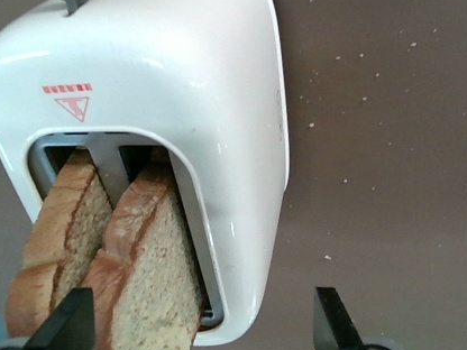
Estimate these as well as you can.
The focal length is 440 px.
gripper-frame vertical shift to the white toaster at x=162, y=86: up by 81 mm
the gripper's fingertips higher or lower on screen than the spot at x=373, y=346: higher
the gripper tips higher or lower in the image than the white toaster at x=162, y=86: lower
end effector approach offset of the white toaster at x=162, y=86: 21 mm
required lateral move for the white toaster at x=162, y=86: left
